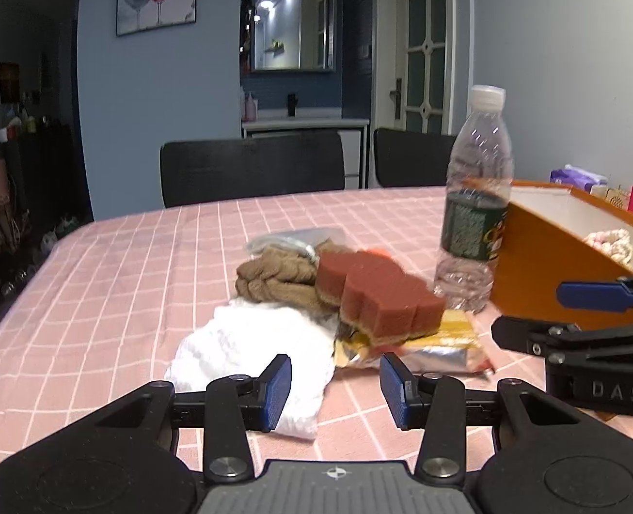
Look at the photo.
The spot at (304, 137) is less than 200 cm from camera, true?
Yep
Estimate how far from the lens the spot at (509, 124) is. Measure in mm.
About 1105 mm.
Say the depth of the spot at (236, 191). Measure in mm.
763 mm from the camera.
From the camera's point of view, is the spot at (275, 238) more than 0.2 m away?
Yep
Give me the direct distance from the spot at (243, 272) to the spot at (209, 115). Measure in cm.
175.1 cm
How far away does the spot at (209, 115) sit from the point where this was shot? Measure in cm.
I'd say 182.0 cm.
